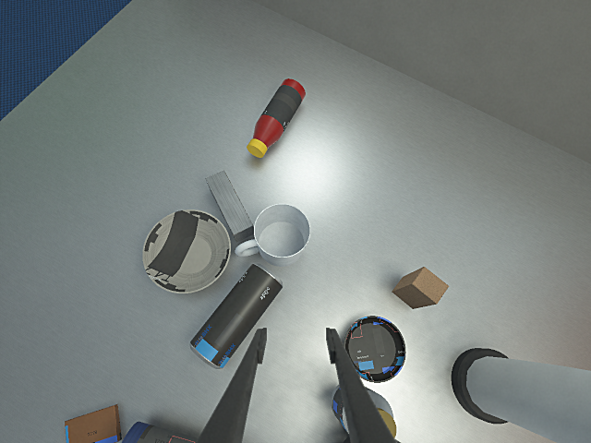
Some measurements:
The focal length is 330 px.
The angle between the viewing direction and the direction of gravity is 20°.
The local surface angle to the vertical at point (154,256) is 46°.
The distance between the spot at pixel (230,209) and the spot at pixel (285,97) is 208 millimetres.
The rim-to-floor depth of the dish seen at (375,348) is 14 millimetres.
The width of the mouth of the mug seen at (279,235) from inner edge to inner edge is 73 millimetres.
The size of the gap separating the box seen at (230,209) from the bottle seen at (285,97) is 57 millimetres.
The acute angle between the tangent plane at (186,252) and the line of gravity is 90°.
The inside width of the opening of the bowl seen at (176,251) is 115 millimetres.
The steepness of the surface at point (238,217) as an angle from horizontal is 0°.
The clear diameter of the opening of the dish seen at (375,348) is 79 millimetres.
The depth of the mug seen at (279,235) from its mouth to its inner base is 66 millimetres.
